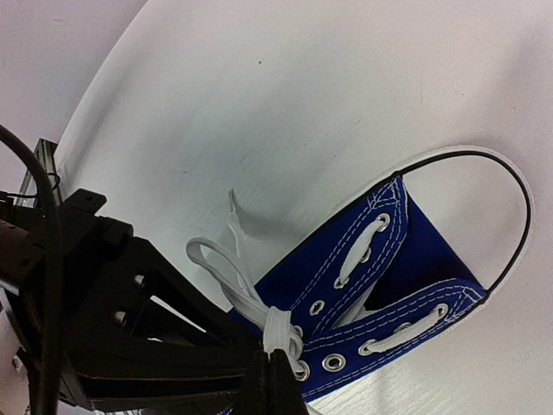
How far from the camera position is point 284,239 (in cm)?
20.4

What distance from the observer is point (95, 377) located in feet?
0.28

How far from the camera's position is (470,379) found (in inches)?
5.12

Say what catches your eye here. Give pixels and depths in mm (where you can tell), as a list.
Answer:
- wrapped lace (279, 330)
- blue shoe (383, 287): 127 mm

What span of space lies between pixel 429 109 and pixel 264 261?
151 millimetres

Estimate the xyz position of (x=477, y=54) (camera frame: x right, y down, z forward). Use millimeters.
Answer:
(135, -102, 155)

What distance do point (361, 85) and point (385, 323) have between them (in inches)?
6.15

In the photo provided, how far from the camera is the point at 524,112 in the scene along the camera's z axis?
13.7cm

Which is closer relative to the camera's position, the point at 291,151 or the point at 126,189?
the point at 291,151

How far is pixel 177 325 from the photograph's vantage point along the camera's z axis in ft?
0.45

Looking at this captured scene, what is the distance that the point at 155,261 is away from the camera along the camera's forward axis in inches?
5.29

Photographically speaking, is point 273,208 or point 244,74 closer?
point 273,208

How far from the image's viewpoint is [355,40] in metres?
0.20

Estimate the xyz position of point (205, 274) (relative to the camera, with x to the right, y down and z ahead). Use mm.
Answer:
(-56, 53, 233)

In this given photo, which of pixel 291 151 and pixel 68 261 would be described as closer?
pixel 68 261

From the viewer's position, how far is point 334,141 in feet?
0.65

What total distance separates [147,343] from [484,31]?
0.27m

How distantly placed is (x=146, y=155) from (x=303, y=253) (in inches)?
8.67
